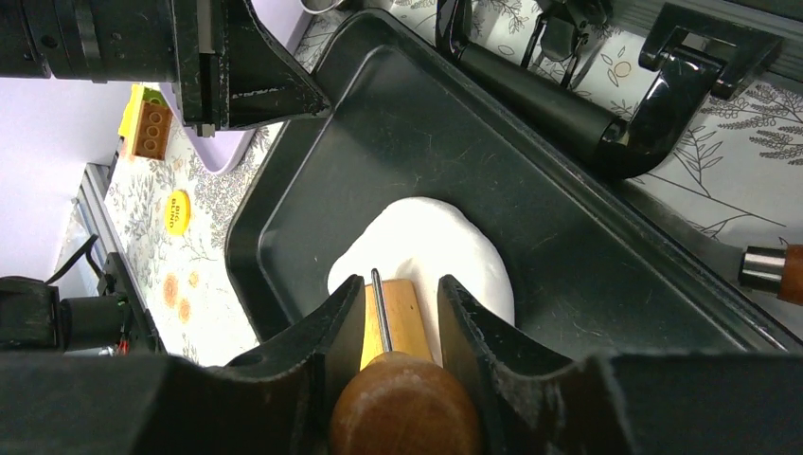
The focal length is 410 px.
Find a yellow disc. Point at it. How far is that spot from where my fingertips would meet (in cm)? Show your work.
Where the fingertips would meet: at (403, 282), depth ≈ 14.9 cm
Yellow disc: at (176, 208), depth ≈ 45.1 cm
Forward = object depth − fingertip depth = 45.1 − 14.9 = 30.2 cm
Right of the fingertips ≈ -25.3 cm
Down from the fingertips ≈ -4.5 cm
Distance = √(forward² + right² + down²) = √(30.2² + (-25.3)² + (-4.5)²) = 39.7 cm
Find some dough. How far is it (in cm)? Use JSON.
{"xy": [419, 244], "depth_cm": 23.6}
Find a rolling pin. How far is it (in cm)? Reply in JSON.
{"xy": [405, 412], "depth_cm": 7.3}
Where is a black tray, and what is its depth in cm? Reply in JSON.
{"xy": [419, 137], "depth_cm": 25.9}
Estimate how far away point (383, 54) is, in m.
0.282
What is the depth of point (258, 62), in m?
0.247
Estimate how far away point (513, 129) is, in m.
0.201
